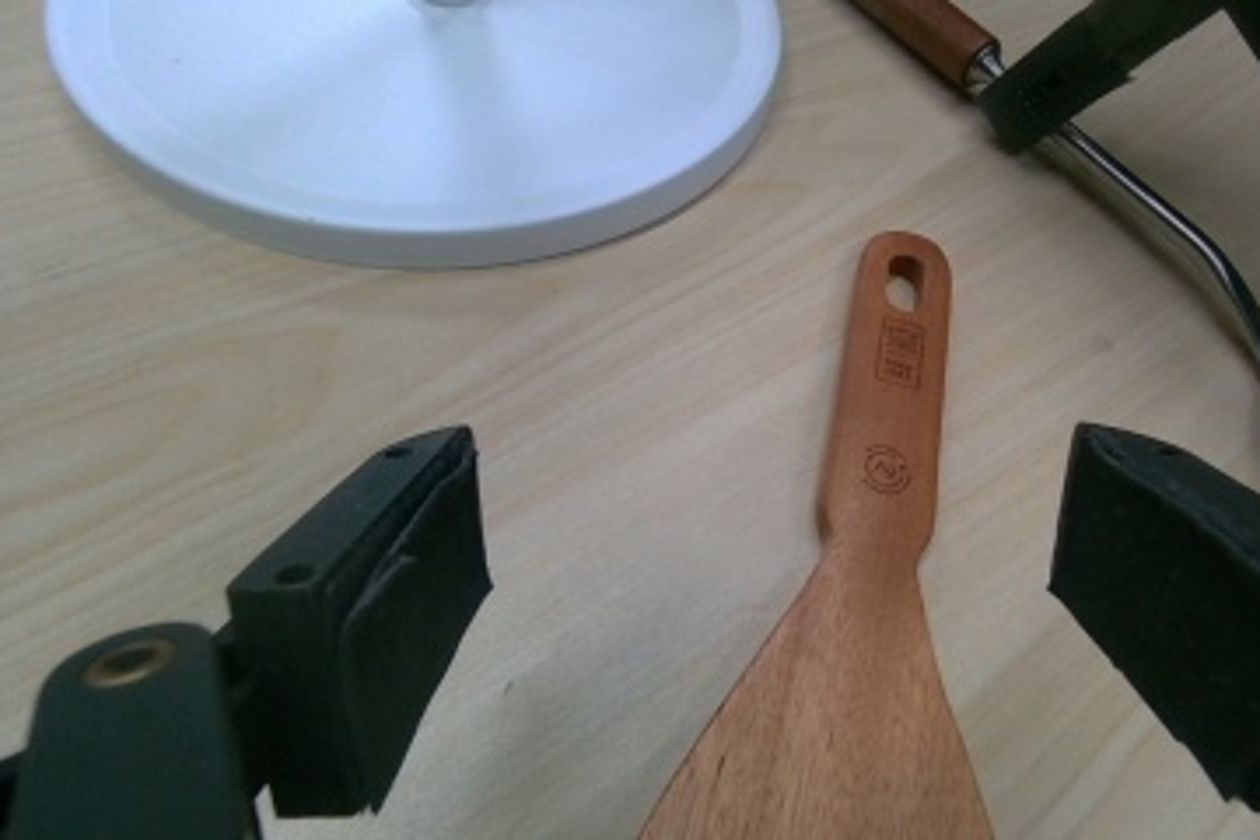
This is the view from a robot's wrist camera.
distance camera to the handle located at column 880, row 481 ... 6.5in
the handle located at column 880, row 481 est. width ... 1.0in
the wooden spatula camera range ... 5.4in
